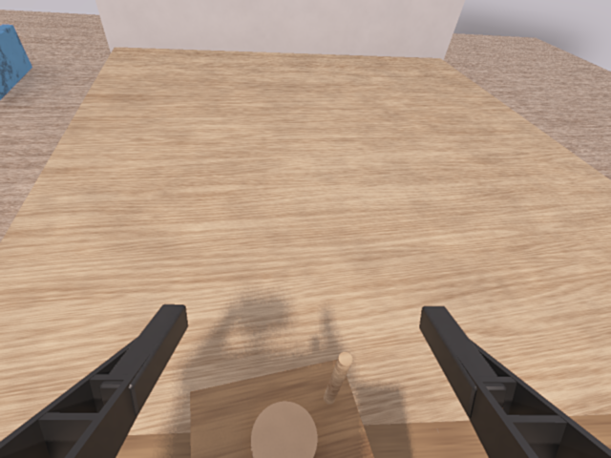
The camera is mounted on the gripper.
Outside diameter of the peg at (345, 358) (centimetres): 0.8 cm
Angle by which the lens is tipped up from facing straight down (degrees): 46 deg
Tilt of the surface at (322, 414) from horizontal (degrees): 0 deg
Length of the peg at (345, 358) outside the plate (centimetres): 6.1 cm
